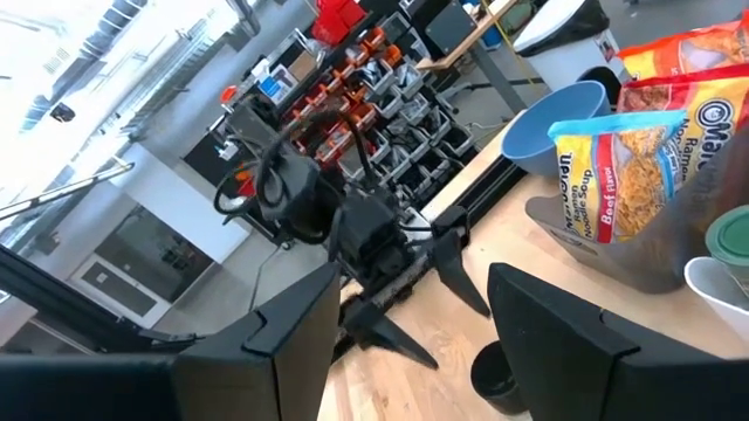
<question>In a selfie-style mirrored version of this photo, is the food bag at (710,47) on the right side?</question>
<answer>no</answer>
<question>Does the left half of the photo contain less or more of the food bag at (710,47) than the right half?</question>
<answer>less</answer>
